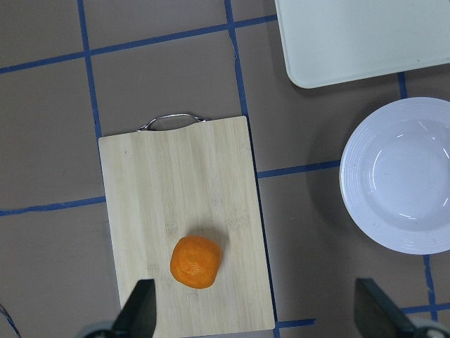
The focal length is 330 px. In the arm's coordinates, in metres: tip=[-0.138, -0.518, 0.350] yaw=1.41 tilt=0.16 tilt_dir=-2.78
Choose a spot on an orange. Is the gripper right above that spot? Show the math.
Orange: at (195, 263)
Going straight down, the gripper lands at: (255, 213)
Error right in the picture ≈ -0.083 m
Error up in the picture ≈ -0.059 m
Picture right, in the arm's axes = (cos(yaw), sin(yaw)) = (cos(1.41), sin(1.41)) = (0.160, 0.987)
Picture up, in the arm's axes = (-sin(yaw), cos(yaw)) = (-0.987, 0.160)
Move = error right × picture right + error up × picture up = -0.083 × (0.160, 0.987) + (-0.059) × (-0.987, 0.160) = (0.045, -0.091) m
New position = tip + move = (-0.138, -0.518) + (0.045, -0.091) = (-0.093, -0.609) m
Length of the move = √(0.045² + (-0.091)²) = 0.102 m
Lined up (within 0.02 m)? 0.102 ≥ 0.02, so no
